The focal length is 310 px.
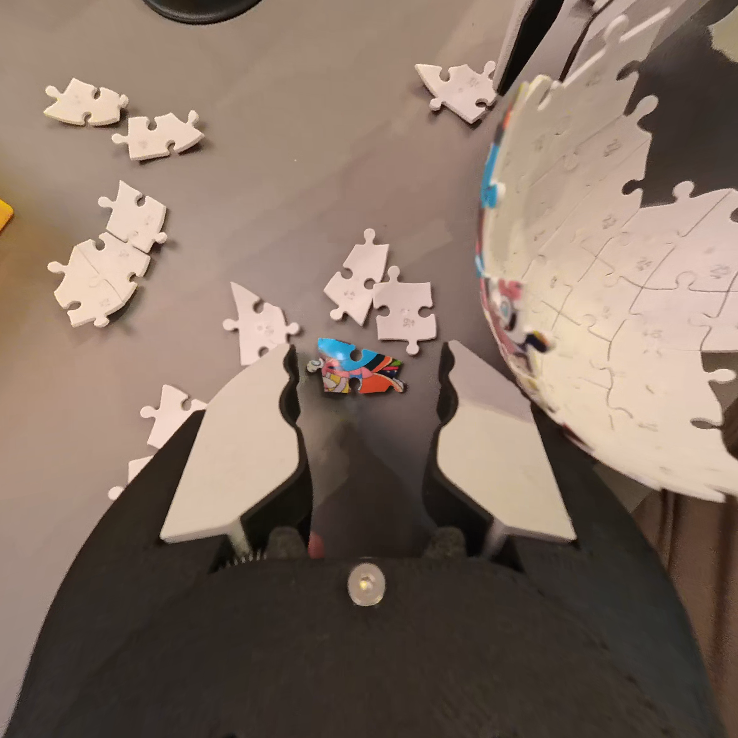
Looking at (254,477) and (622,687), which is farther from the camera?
(254,477)

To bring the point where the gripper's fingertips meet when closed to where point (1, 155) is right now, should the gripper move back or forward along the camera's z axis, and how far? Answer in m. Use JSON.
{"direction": "forward", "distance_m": 0.025}

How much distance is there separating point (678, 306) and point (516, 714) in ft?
0.478

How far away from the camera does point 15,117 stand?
17.0cm

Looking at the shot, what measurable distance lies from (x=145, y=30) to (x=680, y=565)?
1.328 feet

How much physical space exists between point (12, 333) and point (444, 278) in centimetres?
21.8

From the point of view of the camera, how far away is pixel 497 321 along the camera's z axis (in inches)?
3.04

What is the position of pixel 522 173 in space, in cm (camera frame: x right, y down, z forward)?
(4.6, -5.9, 9.4)

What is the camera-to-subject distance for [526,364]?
74 mm

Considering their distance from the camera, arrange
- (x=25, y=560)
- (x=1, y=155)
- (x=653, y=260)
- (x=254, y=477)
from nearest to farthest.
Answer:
(x=254, y=477)
(x=653, y=260)
(x=25, y=560)
(x=1, y=155)

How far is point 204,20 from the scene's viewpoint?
0.168 metres

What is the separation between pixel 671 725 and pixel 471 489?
0.123 ft

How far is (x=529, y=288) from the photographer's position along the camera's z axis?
0.121 meters

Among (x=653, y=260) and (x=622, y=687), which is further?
(x=653, y=260)

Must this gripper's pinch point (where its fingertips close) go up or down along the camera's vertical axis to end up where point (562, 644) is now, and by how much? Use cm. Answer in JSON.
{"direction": "down", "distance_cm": 4.8}

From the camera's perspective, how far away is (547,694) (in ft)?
0.127

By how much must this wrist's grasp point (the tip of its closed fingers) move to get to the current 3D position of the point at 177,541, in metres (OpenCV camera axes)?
(-0.036, 0.043, -0.084)

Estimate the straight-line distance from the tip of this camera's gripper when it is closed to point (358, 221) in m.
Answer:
0.064

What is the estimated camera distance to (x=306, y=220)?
15.4 centimetres

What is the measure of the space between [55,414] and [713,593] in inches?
13.12

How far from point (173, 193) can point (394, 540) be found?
0.202 meters

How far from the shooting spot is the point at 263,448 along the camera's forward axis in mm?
77

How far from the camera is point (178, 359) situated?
0.495 feet

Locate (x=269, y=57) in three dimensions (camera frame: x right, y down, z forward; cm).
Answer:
(-5.3, -16.6, 16.5)

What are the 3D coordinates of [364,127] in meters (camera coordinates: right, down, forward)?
(-0.002, -0.123, 0.158)

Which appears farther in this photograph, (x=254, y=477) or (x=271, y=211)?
(x=271, y=211)

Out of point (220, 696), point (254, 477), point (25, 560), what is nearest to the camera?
point (220, 696)
